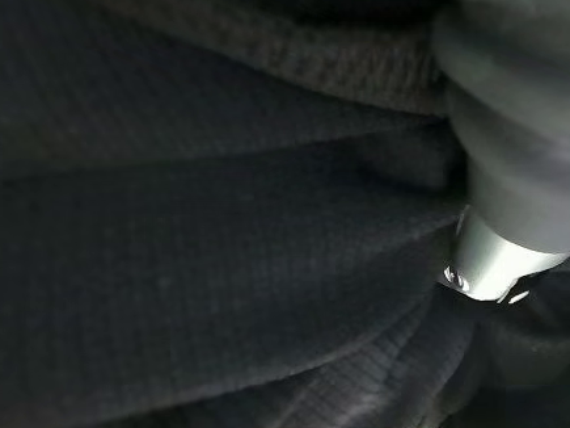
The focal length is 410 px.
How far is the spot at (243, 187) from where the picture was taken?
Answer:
3 inches
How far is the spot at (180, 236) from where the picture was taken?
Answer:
3 inches
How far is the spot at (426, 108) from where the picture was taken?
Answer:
3 inches
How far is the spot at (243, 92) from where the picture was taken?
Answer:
3 inches
